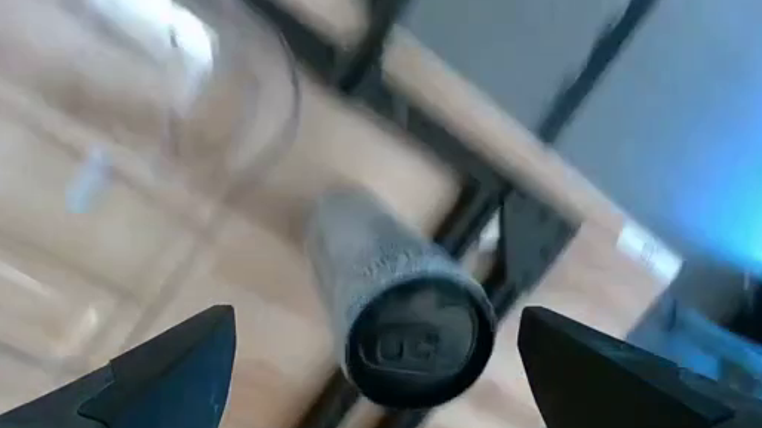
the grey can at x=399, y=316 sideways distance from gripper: right by 1 cm
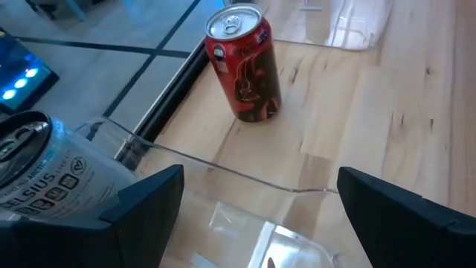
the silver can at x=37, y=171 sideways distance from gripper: left by 12 cm
